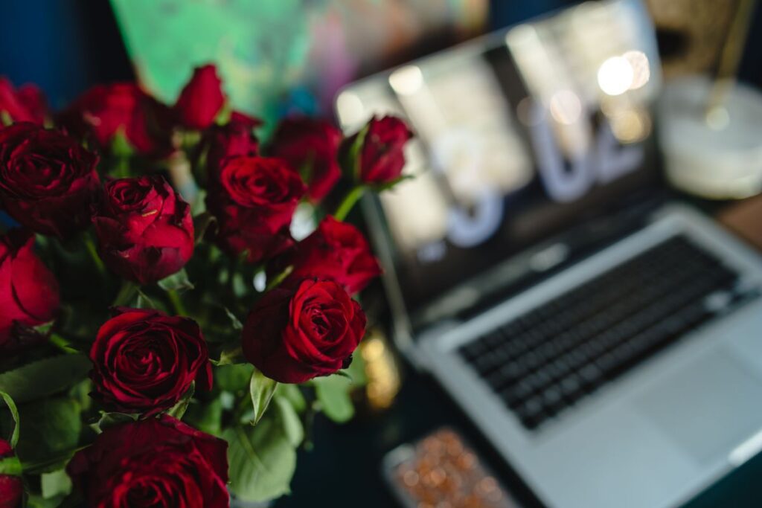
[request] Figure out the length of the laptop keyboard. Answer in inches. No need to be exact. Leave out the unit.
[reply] 9
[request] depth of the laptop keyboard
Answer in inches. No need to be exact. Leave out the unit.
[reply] 30
